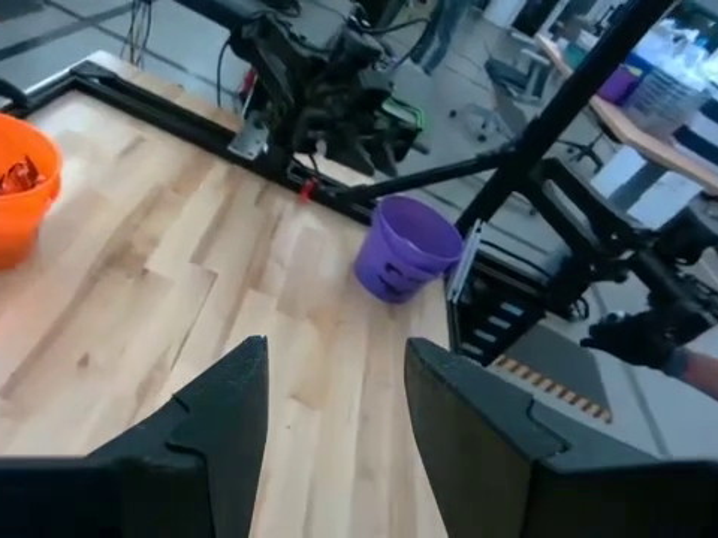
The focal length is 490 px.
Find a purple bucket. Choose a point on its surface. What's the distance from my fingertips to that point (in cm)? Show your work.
Where the fingertips would meet: at (339, 358), depth ≈ 11.0 cm
Purple bucket: at (412, 251), depth ≈ 67.5 cm
Ahead = object depth − fingertip depth = 67.5 − 11.0 = 56.5 cm
Right of the fingertips ≈ 15.4 cm
Down from the fingertips ≈ -4.9 cm
Total distance = √(ahead² + right² + down²) = √(56.5² + 15.4² + (-4.9)²) = 58.8 cm
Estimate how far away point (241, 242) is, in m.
0.716
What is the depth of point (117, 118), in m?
0.811
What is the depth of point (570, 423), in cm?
6.8
